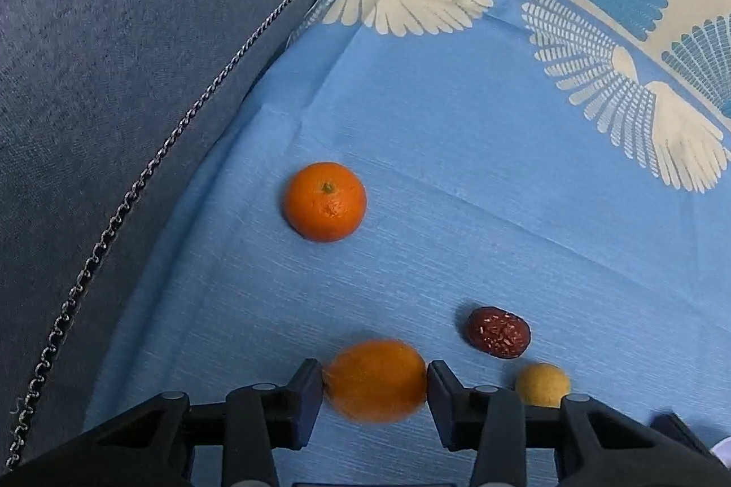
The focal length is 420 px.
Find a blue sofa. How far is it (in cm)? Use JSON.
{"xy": [78, 59], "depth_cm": 9.1}
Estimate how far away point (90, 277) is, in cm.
13.7
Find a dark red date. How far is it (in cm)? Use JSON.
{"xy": [498, 331], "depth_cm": 19.4}
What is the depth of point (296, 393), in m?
0.106
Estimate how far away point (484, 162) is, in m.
0.254
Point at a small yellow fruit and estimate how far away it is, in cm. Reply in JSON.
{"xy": [541, 383], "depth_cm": 18.7}
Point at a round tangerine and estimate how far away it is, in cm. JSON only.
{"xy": [324, 209], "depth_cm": 18.8}
